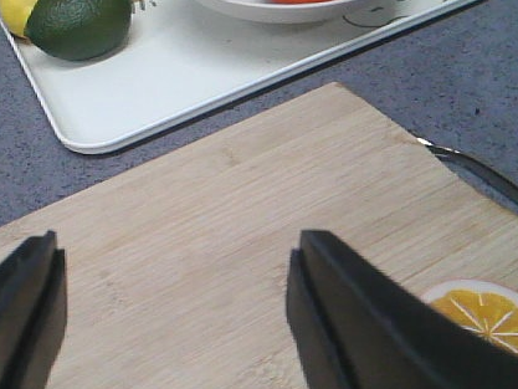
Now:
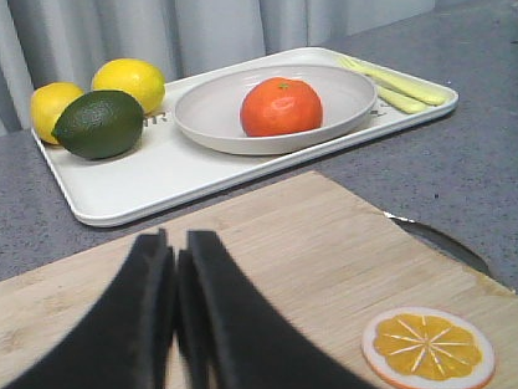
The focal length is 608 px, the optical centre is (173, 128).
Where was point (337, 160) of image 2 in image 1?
[359, 61]
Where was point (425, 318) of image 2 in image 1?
[482, 297]
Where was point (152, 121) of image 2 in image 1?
[139, 5]
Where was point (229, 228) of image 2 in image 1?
[240, 163]
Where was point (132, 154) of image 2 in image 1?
[120, 52]
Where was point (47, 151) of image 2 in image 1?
[20, 48]
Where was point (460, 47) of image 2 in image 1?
out of view
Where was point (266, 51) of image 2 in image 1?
out of view
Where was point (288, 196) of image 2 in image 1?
[308, 118]
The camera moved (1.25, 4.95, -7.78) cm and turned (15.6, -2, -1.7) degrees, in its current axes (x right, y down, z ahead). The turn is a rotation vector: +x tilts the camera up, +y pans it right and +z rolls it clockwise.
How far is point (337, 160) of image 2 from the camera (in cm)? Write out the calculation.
In image 1: (359, 61)
Lens distortion: small
Without the rotation = (359, 61) rotated by (-15.6, 2, 1.7) degrees = (384, 234)
Shift in y = 234 - 160 = 74 px
Pixels from centre = 234 - 128 = 106 px
Depth = (focal length * move down - pixels from centre * move ahead) / shift = (608 * 4.95 - 106 * (-7.78)) / 74 = (3009.6 - (-824.68)) / 74 = 3834.28 / 74 = 51.8 cm
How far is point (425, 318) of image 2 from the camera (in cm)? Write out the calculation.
In image 1: (482, 297)
Lens distortion: small
Without the rotation = (482, 297) rotated by (-15.6, 2, 1.7) degrees = (543, 513)
Shift in y = 513 - 318 = 195 px
Pixels from centre = 513 - 128 = 385 px
Depth = (focal length * move down - pixels from centre * move ahead) / shift = (608 * 4.95 - 385 * (-7.78)) / 195 = (3009.6 - (-2995.3)) / 195 = 6004.9 / 195 = 30.8 cm
